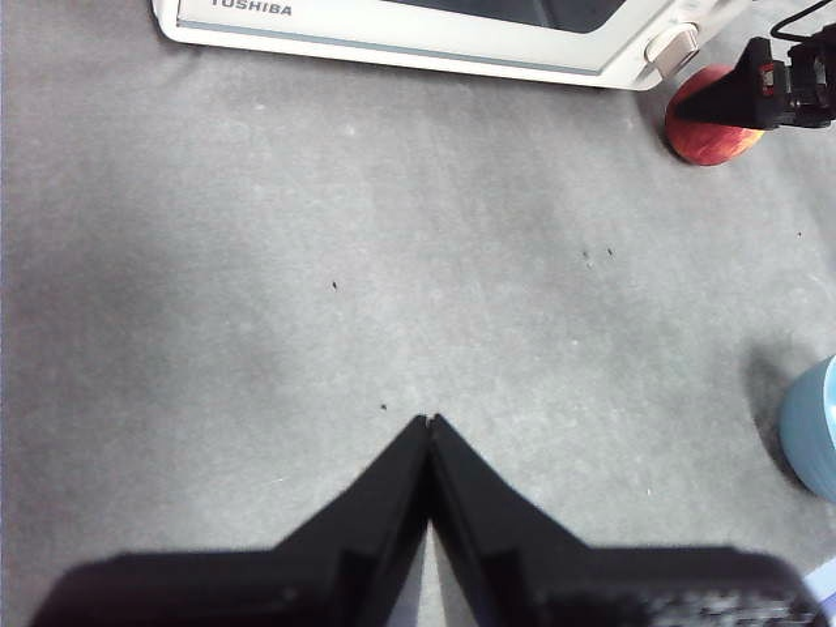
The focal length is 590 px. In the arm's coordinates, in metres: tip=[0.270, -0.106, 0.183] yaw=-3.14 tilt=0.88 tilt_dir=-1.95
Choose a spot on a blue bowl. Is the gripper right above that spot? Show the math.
Blue bowl: at (807, 408)
Where the gripper would land: (275, 517)
Error right in the picture: about 0.347 m
Error up in the picture: about 0.082 m
Picture right, in the arm's axes = (cos(yaw), sin(yaw)) = (cos(-3.14), sin(-3.14)) = (-1.000, -0.002)
Picture up, in the arm's axes = (-sin(yaw), cos(yaw)) = (0.002, -1.000)
Move = error right * picture right + error up * picture up = 0.347 * (-1.000, -0.002) + 0.082 * (0.002, -1.000) = (-0.347, -0.083) m
Goal = tip + move = (0.270, -0.106) + (-0.347, -0.083) = (-0.077, -0.189) m
Distance to move = sqrt((-0.347)^2 + (-0.083)^2) = 0.357 m
Lined up (within 0.02 m)? 0.357 >= 0.02, so no
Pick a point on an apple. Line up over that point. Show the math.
Apple: at (700, 143)
Where the gripper would land: (275, 517)
Error right in the picture: about 0.302 m
Error up in the picture: about 0.298 m
Picture right, in the arm's axes = (cos(yaw), sin(yaw)) = (cos(-3.14), sin(-3.14)) = (-1.000, -0.002)
Picture up, in the arm's axes = (-sin(yaw), cos(yaw)) = (0.002, -1.000)
Move = error right * picture right + error up * picture up = 0.302 * (-1.000, -0.002) + 0.298 * (0.002, -1.000) = (-0.301, -0.299) m
Goal = tip + move = (0.270, -0.106) + (-0.301, -0.299) = (-0.031, -0.405) m
Distance to move = sqrt((-0.301)^2 + (-0.299)^2) = 0.424 m
Lined up already (within 0.02 m)? 0.424 >= 0.02, so no
